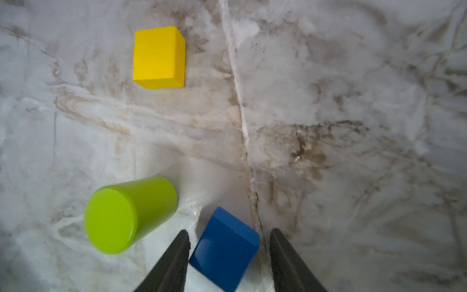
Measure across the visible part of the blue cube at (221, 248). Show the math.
Real size ≈ 2.9 cm
Opposite edges: (200, 237), (249, 263)
Apparent size = √((249 − 200)² + (263 − 237)²) = 55 px
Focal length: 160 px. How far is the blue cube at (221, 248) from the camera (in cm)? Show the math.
Depth = focal length × real size ÷ apparent size = 160 × 2.9 ÷ 55 = 8.4 cm
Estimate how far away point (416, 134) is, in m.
0.09
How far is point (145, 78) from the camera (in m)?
0.10
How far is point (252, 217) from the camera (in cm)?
10.1
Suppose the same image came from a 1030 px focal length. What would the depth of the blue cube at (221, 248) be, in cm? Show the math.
Depth = focal length × real size ÷ apparent size = 1030 × 2.9 ÷ 55 = 54.3 cm
